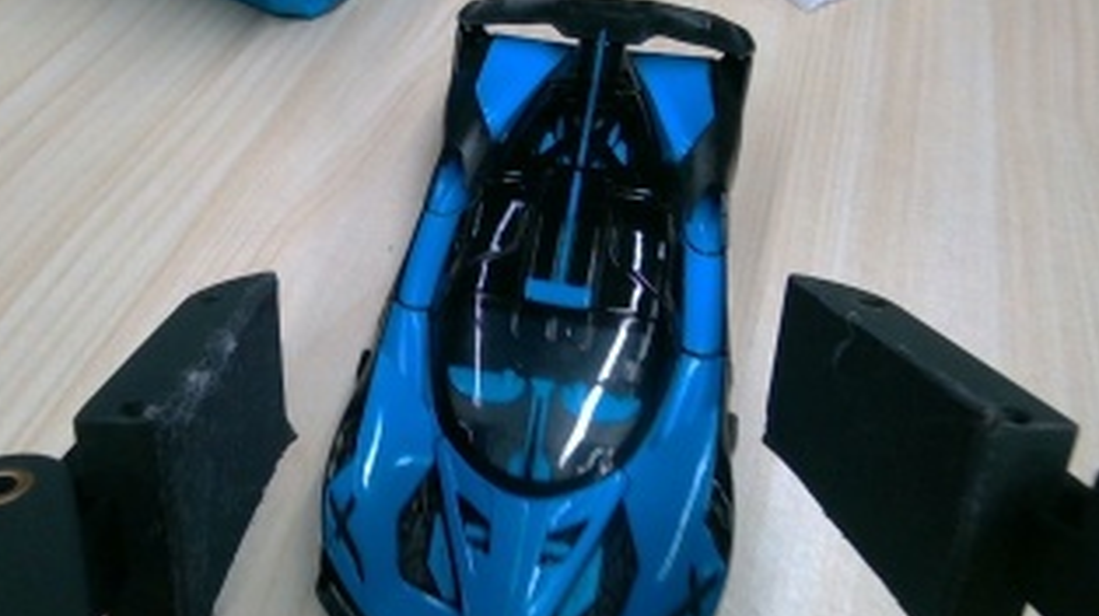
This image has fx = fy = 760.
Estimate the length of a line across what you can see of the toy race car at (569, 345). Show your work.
Physical size ≈ 6.2 cm
Edges: (379, 337), (725, 352)
Size in the image = sqrt((725 - 379)^2 + (352 - 337)^2) = 346 px
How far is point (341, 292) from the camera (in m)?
0.174
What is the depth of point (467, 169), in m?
0.158
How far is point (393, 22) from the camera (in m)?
0.230
